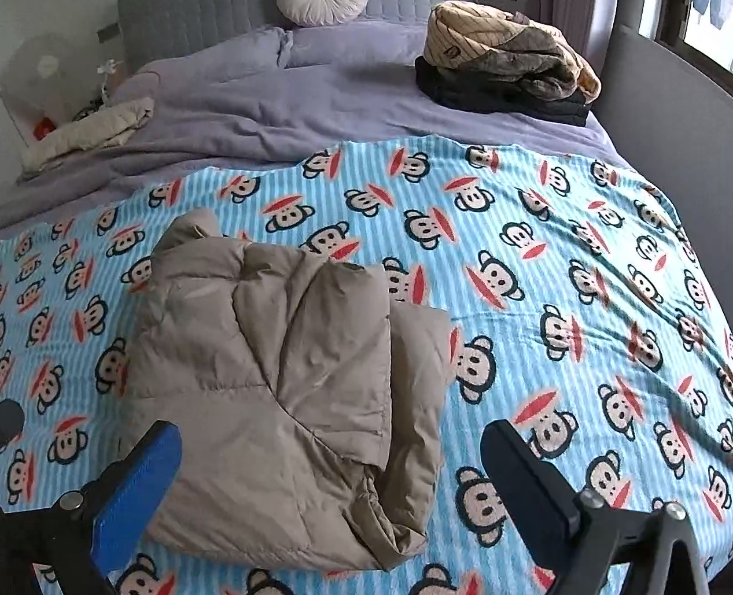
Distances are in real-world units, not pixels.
Between point [237, 357] and point [304, 425], the distance is 3.0 inches.
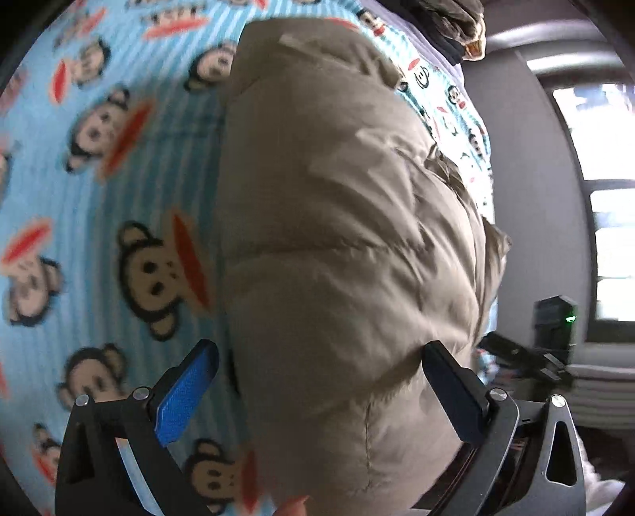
Between point [204, 75] and point [518, 183], the distance is 43.5 inches.
